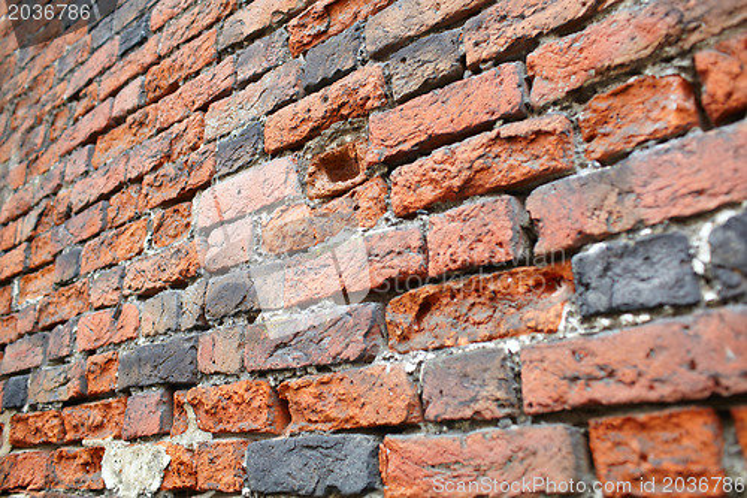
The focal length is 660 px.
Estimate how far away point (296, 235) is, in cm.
82.3
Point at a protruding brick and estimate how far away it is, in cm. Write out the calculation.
Pixel: (483, 311)
Endpoints: (387, 328), (572, 289)
Apparent size = sqrt((572 - 387)**2 + (328 - 289)**2) = 189 px
Actual size ~ 19.0 cm
Depth = focal length * actual size / apparent size = 660 * 19.0 / 189 = 66.3 cm
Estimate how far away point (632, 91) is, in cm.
62.4
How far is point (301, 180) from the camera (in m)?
0.843
